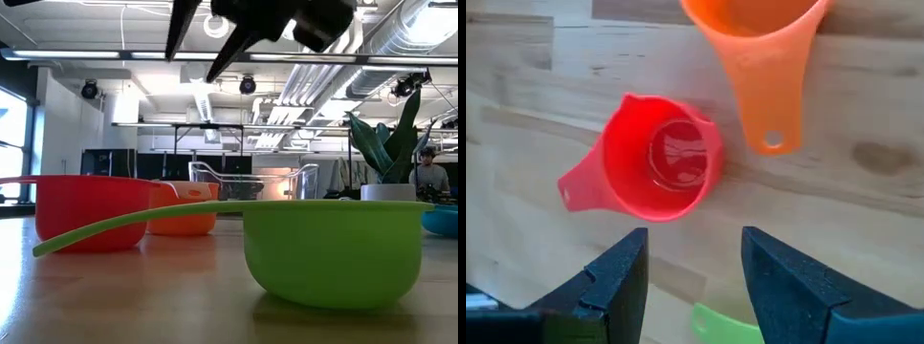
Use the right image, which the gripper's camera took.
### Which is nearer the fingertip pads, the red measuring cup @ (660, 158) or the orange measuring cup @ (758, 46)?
The orange measuring cup.

